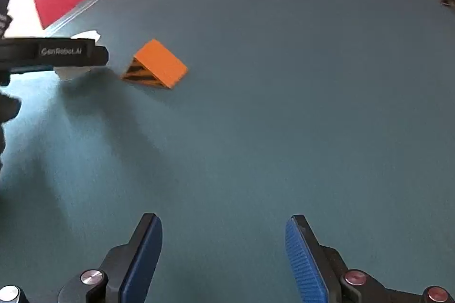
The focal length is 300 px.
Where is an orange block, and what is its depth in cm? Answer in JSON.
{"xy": [155, 66], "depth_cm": 23.1}
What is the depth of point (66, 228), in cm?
15.8
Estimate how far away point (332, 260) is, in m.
0.084
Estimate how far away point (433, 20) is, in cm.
28.3
